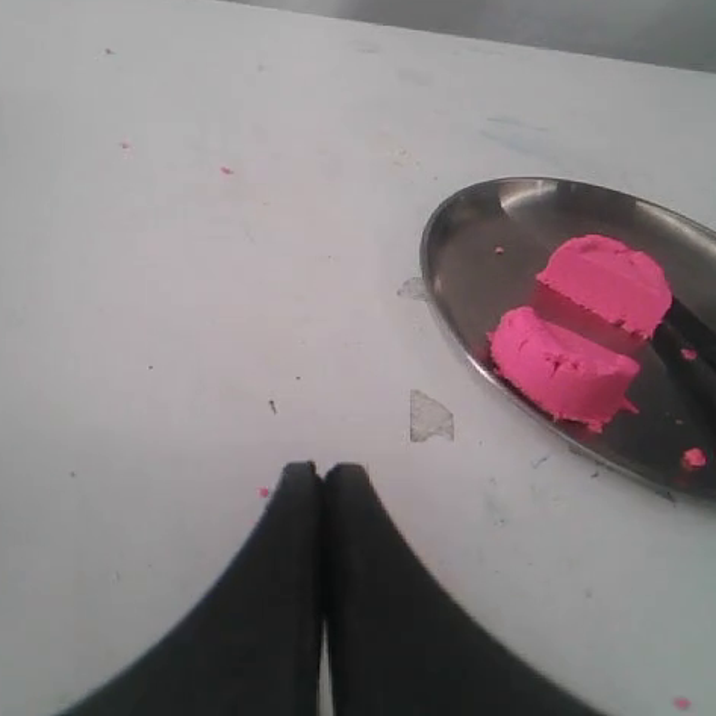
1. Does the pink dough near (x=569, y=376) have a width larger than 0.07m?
no
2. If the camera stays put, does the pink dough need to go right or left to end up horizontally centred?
left
